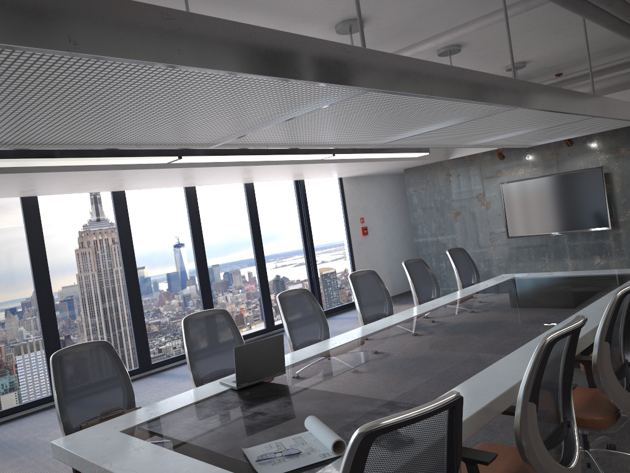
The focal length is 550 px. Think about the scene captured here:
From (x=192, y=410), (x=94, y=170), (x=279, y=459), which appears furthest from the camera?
(x=94, y=170)

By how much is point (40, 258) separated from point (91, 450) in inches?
182

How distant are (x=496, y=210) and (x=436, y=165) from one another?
4.72 ft

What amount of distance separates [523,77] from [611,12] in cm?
437

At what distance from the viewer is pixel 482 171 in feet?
31.3

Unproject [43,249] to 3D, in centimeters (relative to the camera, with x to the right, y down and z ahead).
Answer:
(-335, 16, 674)

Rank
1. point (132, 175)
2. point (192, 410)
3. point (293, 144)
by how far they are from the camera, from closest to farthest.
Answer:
point (192, 410) < point (293, 144) < point (132, 175)

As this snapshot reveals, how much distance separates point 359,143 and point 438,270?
6397 millimetres

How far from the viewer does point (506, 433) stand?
399cm

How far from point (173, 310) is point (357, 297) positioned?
351 centimetres

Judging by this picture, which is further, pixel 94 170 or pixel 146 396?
pixel 146 396

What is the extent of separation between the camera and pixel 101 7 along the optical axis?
164cm

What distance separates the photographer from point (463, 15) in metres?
4.84

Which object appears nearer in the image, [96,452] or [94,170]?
[96,452]

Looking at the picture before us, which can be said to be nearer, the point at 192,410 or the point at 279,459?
the point at 279,459

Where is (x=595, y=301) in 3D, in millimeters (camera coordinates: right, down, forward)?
(2313, 536, 4503)

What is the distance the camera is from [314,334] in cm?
482

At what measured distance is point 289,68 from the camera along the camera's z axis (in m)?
2.17

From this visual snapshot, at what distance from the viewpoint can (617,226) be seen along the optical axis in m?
8.15

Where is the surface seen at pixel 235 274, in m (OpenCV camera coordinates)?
(-1.28, 0.62, 8.77)

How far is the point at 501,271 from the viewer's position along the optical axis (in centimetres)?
951

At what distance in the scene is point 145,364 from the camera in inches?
297

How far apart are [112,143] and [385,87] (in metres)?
1.52
